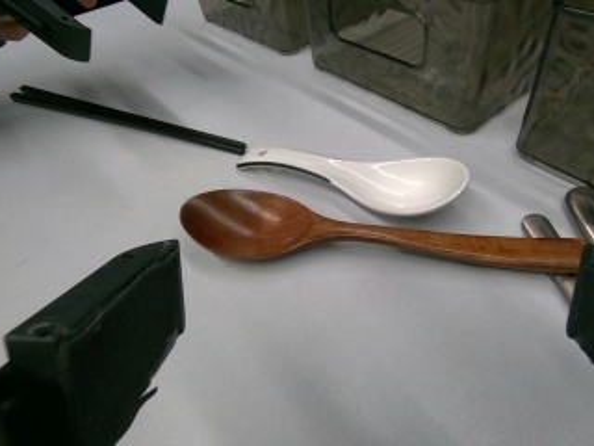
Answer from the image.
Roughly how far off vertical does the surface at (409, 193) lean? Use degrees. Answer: 79
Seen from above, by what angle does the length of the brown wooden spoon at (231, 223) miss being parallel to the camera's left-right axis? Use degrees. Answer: 11
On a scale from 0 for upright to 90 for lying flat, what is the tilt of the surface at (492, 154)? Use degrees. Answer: 90
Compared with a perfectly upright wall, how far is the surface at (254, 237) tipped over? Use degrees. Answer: 71
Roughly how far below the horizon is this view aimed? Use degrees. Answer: 46
